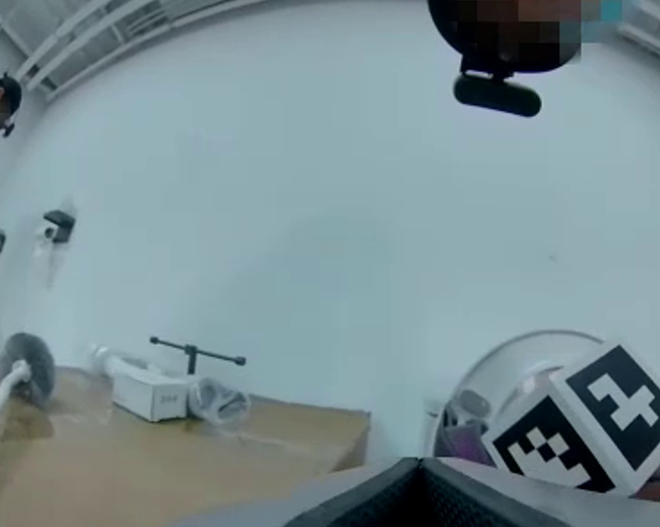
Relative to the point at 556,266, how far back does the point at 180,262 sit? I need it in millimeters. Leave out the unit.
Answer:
246
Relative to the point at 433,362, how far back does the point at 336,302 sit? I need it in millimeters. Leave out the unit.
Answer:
99
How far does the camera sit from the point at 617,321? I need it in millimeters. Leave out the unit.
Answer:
393
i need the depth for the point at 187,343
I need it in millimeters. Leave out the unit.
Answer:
638
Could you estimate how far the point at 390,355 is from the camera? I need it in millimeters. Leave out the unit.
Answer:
509
